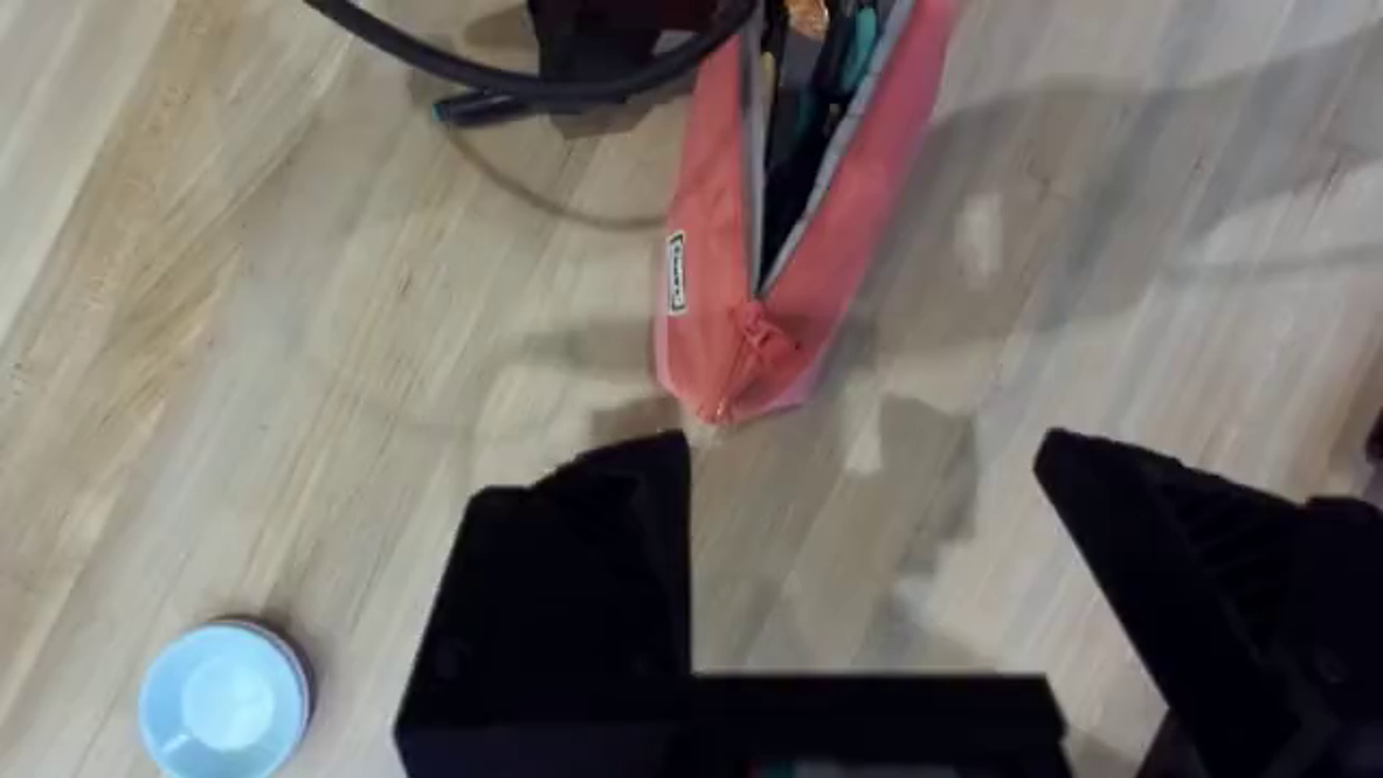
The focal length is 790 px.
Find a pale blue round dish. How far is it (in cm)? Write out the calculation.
Location: (227, 690)
Endpoints: (139, 699), (310, 699)
Apparent size = 310 - 139 = 171 px
Actual size ~ 8.2 cm
Distance from the camera = focal length * actual size / apparent size = 790 * 8.2 / 171 = 37.9 cm
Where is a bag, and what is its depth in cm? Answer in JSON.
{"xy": [750, 314], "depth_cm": 30.6}
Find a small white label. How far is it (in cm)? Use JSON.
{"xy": [679, 236], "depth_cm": 35.7}
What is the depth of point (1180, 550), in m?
0.133
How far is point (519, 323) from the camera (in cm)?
39.7
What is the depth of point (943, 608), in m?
0.391
